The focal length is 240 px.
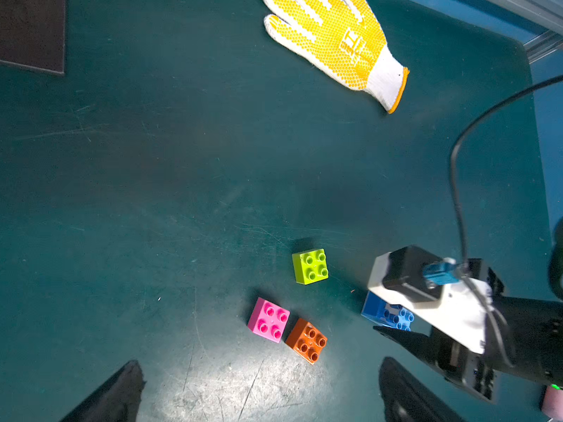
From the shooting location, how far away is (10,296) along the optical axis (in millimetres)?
161

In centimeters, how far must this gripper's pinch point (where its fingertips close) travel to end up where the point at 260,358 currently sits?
17.5

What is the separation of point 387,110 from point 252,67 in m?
0.20

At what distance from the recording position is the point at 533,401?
45.6 centimetres

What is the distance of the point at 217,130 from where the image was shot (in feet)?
0.79

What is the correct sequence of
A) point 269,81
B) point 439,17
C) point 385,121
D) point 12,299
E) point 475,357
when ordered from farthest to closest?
1. point 439,17
2. point 385,121
3. point 269,81
4. point 475,357
5. point 12,299

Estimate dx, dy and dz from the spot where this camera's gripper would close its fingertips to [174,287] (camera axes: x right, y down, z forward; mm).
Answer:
(-93, 14, 118)

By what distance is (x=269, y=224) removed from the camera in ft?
0.85

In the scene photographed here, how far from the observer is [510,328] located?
18.7 cm

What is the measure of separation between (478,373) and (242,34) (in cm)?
37.1

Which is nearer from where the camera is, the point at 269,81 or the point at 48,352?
the point at 48,352

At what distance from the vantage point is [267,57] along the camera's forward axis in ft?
0.90

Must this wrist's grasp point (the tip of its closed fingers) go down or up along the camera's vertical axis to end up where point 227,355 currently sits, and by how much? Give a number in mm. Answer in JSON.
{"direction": "down", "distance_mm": 81}

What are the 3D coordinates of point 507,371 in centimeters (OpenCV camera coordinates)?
(16.7, 11.2, 18.7)

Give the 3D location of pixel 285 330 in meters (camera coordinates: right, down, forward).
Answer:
(0.003, 0.122, 0.256)

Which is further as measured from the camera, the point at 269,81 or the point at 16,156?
the point at 269,81

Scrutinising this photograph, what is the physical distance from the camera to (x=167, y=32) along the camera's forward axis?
22.8 centimetres

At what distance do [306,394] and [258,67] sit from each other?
0.35 meters

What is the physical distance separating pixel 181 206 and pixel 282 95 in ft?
0.54

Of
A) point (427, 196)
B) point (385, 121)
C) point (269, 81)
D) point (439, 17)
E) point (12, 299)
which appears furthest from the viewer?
point (439, 17)

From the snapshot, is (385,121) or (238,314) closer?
(238,314)

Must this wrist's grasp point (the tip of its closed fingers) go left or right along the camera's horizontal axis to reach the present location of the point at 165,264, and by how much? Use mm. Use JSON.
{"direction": "left", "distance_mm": 101}

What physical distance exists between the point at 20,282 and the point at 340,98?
1.204 ft

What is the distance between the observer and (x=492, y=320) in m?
0.18

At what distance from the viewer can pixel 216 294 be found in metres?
0.23

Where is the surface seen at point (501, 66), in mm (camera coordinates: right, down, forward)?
(411, -254, 491)

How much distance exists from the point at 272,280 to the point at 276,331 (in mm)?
47
